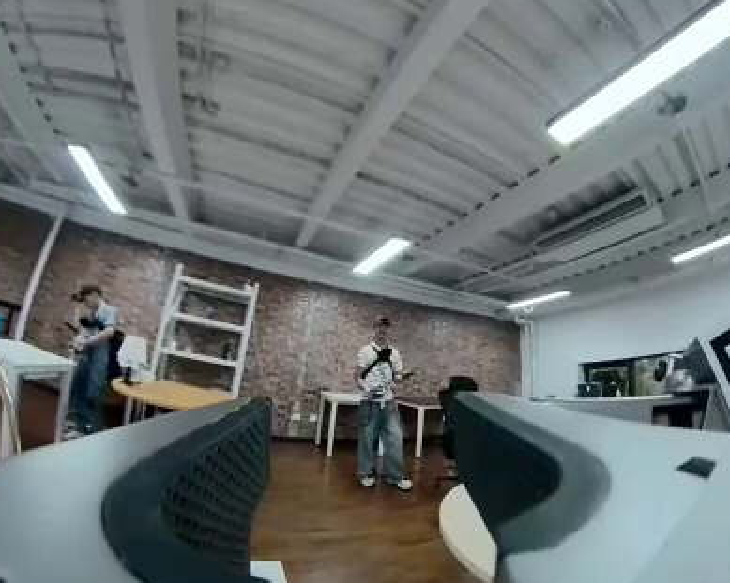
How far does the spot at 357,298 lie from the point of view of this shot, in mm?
Close to 4778 mm.

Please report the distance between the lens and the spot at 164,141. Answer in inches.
Around 73.8 in.

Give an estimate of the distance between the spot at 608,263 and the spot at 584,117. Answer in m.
roughly 4.576 m

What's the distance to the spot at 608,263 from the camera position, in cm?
Around 422.4 cm.

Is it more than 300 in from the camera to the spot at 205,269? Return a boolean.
false

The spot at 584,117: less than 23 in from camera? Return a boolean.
false

